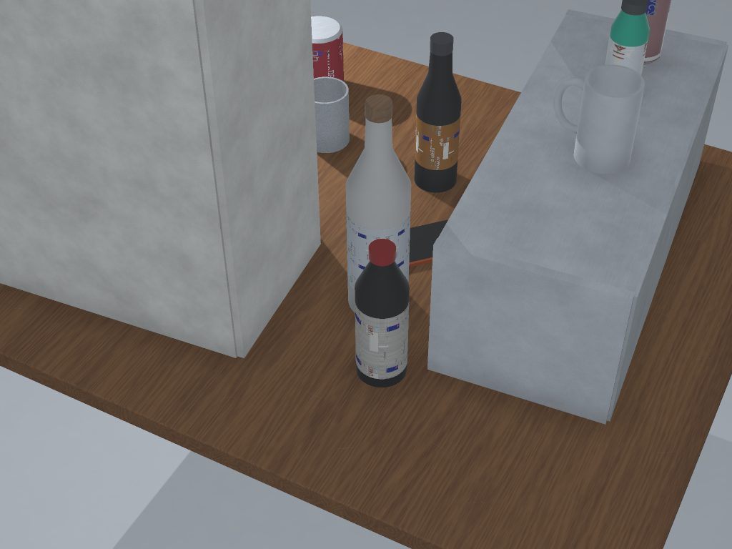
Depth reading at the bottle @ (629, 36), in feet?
Looks like 4.5 ft.
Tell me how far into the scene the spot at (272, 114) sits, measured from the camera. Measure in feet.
Close to 4.2 ft.
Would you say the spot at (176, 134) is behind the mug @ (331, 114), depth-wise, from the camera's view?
no
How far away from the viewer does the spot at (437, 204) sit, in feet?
5.2 ft or so.
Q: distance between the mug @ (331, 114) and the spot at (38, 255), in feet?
I'd say 1.5 ft.
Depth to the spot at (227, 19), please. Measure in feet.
That's 3.6 ft.
